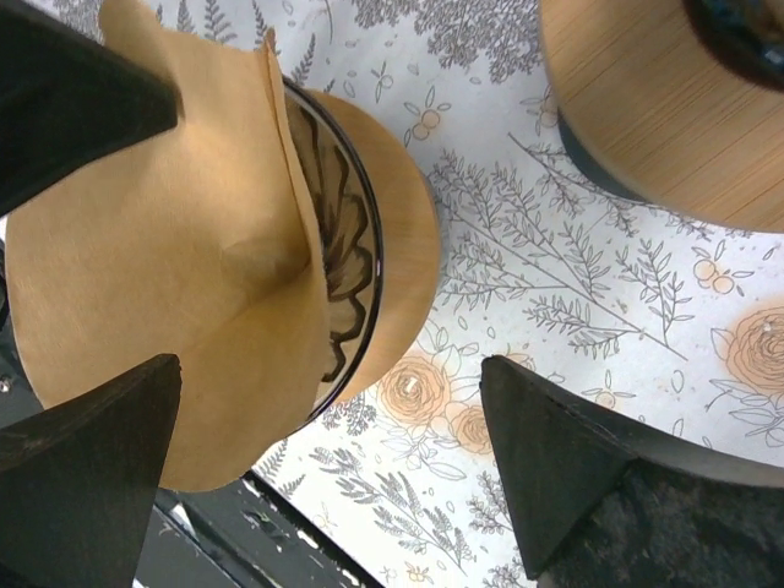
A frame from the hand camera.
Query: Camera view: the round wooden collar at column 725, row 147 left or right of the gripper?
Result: Right
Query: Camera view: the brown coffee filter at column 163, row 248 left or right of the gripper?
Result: Left
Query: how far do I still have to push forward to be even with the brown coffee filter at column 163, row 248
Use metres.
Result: 0.030 meters
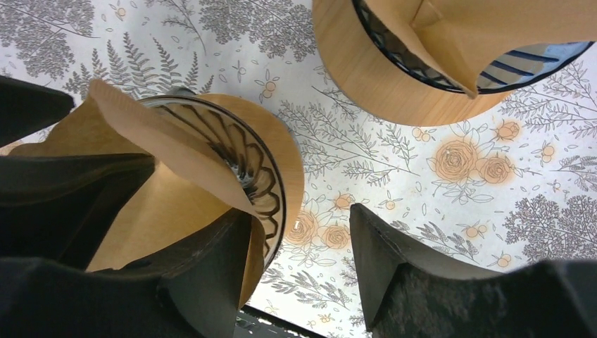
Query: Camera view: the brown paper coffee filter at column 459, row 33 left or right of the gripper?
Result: Right
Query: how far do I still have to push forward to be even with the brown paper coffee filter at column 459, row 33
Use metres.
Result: 0.040 meters
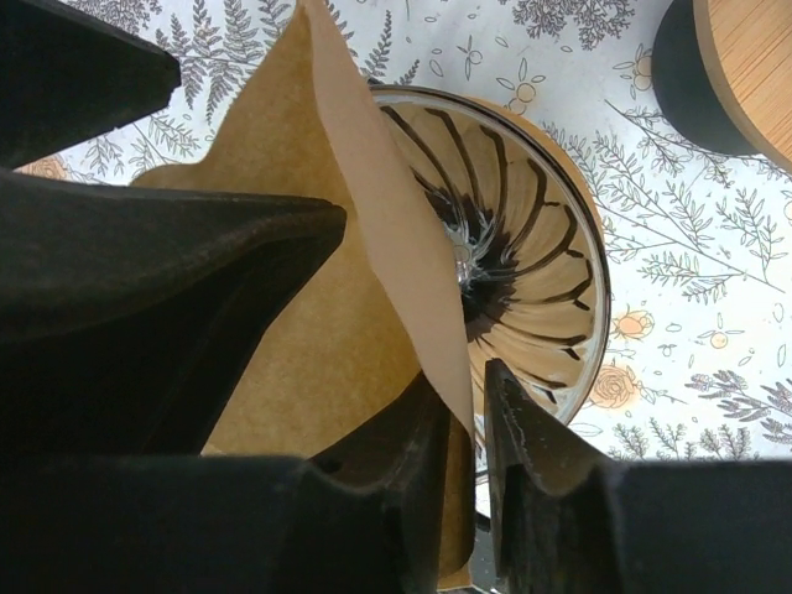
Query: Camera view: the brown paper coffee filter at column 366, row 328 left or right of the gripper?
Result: Left
